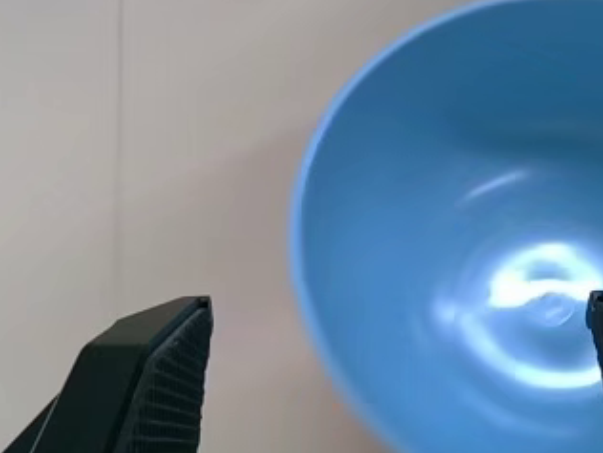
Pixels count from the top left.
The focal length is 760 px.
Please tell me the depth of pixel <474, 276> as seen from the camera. Along the camera's viewing axis, pixel <474, 276> is 21.4 centimetres out.
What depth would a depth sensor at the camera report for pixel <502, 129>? The photo places pixel <502, 129> at a depth of 21.2 centimetres.
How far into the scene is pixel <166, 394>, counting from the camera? The camera sees pixel <166, 394> at a depth of 8.1 centimetres.
